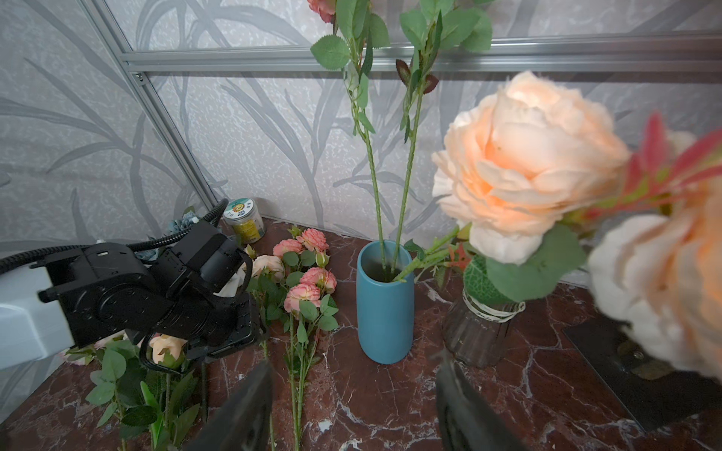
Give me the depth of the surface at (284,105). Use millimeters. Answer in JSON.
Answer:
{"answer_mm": 522}
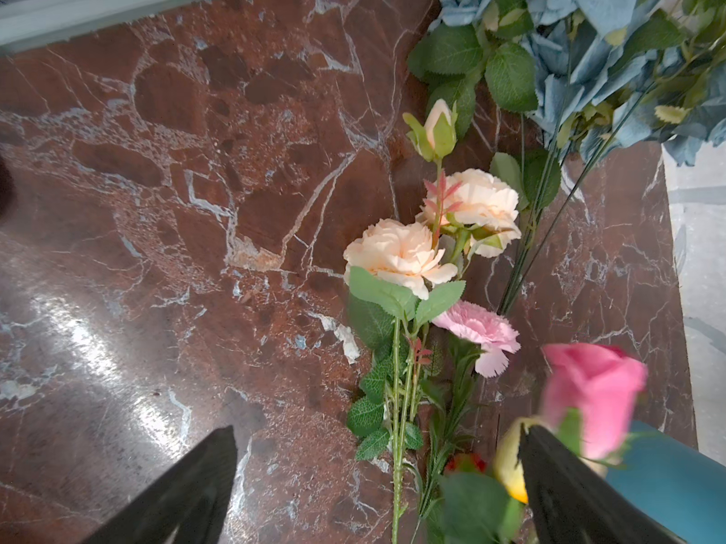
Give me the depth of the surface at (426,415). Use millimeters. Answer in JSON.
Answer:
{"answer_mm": 277}
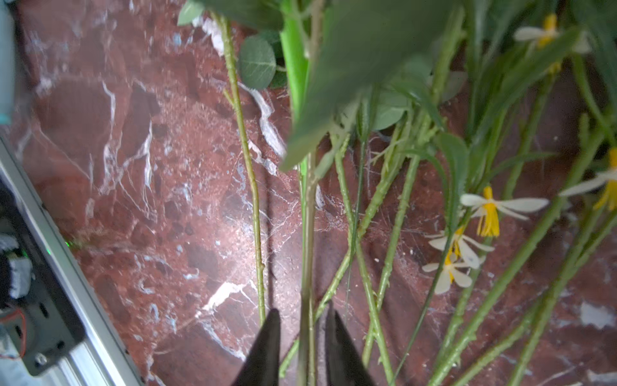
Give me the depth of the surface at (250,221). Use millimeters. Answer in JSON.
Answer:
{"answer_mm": 183}
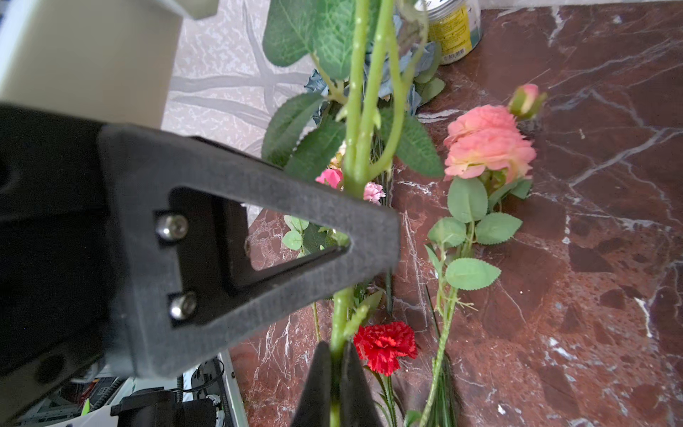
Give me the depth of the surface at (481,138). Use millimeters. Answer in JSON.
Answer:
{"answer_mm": 242}
